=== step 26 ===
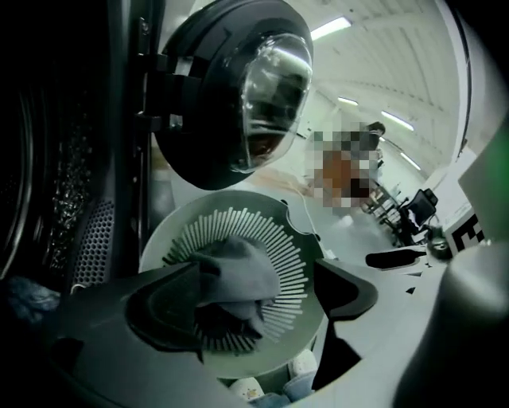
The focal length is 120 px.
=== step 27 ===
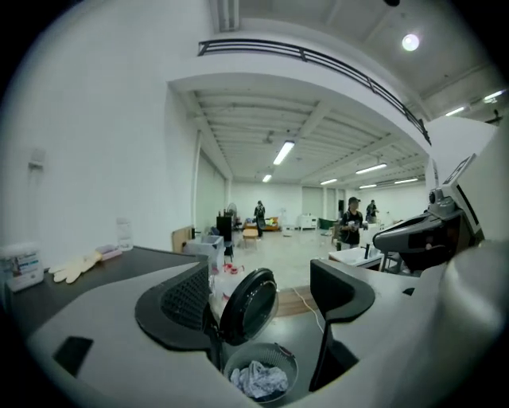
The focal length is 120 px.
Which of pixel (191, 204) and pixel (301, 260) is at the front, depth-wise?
Closer: pixel (191, 204)

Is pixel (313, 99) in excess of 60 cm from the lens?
Yes

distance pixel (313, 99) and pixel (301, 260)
It comes to 329 cm.

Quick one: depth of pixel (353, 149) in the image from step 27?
Somewhere near 262 cm.

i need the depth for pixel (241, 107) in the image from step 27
Its depth is about 166 cm.

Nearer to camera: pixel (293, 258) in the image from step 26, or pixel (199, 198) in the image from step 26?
pixel (199, 198) in the image from step 26

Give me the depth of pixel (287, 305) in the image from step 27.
113 cm.

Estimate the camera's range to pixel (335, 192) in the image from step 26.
Close to 104 cm.

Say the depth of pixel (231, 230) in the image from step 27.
The depth is 305 cm.

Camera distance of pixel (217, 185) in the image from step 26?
Close to 29 cm.

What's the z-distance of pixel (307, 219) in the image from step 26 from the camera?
Roughly 78 cm.

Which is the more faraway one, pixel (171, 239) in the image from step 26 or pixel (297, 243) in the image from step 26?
Pixel (297, 243) in the image from step 26.

